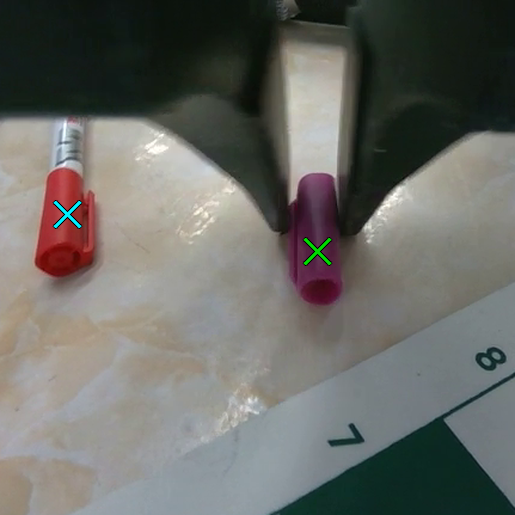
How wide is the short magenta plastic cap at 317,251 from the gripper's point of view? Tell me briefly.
Maybe 1.4 cm.

